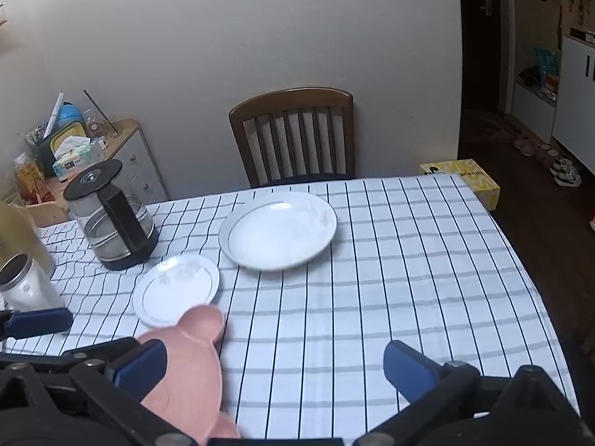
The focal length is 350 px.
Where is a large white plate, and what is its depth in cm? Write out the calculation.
Pixel: (279, 230)
Opposite edges: (220, 231), (336, 231)
Size in pixels = 336 - 220 = 116 px
Physical size ≈ 20.2 cm
Distance from the camera = focal length * physical size / size in pixels = 350 * 20.2 / 116 = 60.9 cm
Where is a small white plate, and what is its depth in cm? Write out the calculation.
Pixel: (175, 288)
Opposite edges: (135, 312), (215, 264)
Size in pixels = sqrt((215 - 135)^2 + (312 - 264)^2) = 93 px
Physical size ≈ 15.6 cm
Distance from the camera = focal length * physical size / size in pixels = 350 * 15.6 / 93 = 58.7 cm
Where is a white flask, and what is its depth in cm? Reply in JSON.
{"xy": [27, 288], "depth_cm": 46.4}
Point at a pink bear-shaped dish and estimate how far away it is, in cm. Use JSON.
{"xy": [191, 364], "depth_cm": 44.4}
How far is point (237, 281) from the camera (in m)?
0.55
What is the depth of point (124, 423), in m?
0.06
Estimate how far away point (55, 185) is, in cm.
94.8
